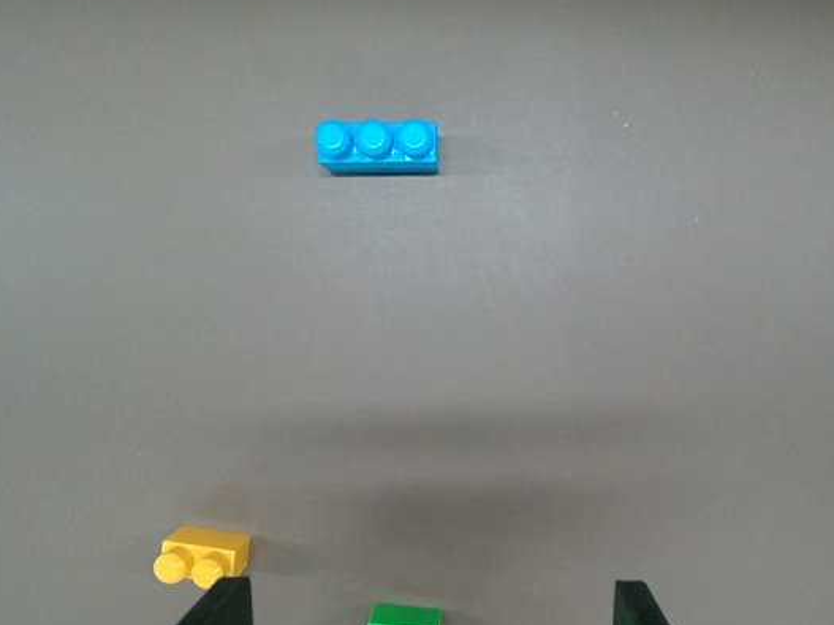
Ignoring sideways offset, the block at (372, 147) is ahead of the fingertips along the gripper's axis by thirty-two centimetres.
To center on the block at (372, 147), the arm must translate left.
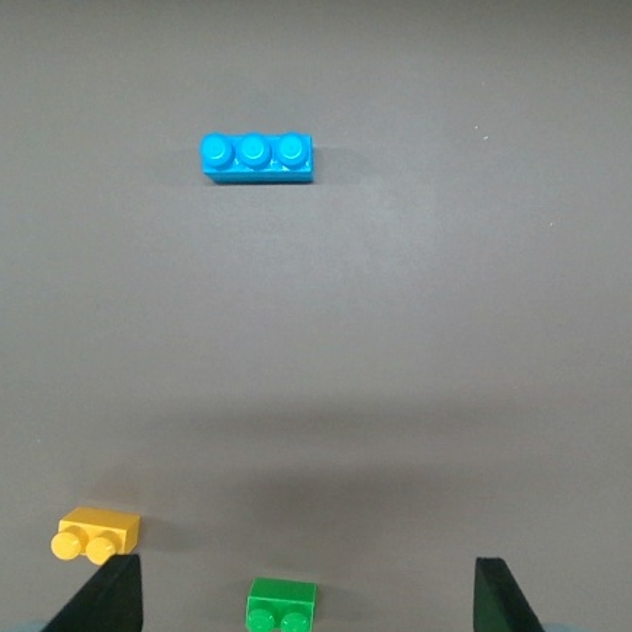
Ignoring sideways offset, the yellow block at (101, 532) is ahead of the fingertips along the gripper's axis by thirty-four centimetres.
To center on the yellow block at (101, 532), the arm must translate left.
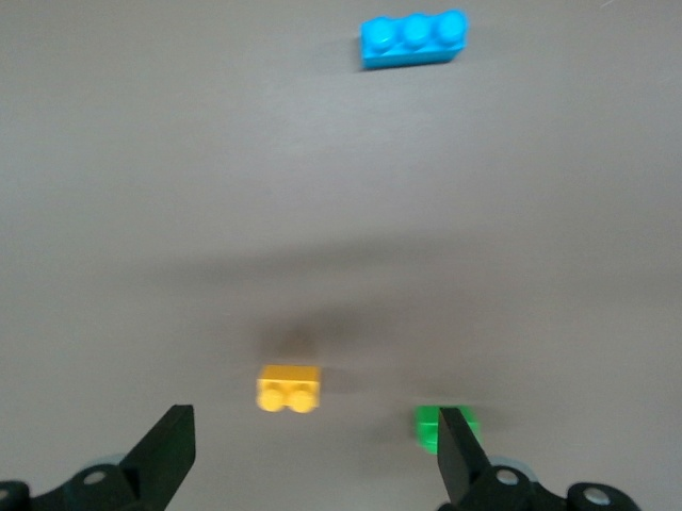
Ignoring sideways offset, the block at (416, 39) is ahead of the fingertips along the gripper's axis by twenty-two centimetres.
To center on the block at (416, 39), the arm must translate right.
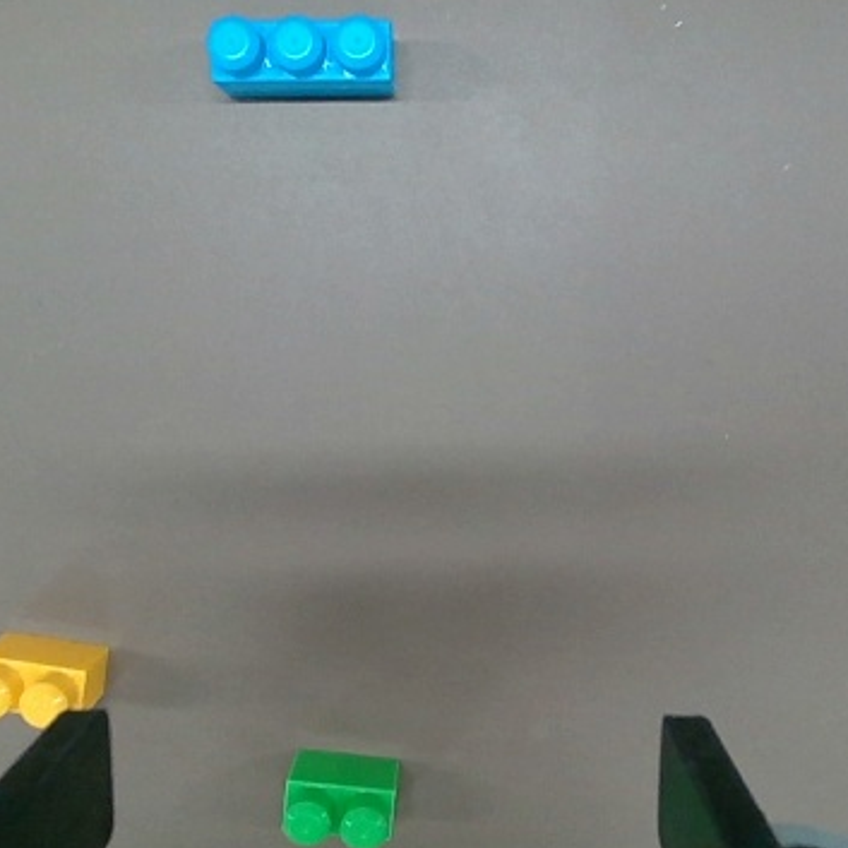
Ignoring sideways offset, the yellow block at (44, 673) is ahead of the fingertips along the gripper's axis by thirty-four centimetres.
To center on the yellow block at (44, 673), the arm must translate left.
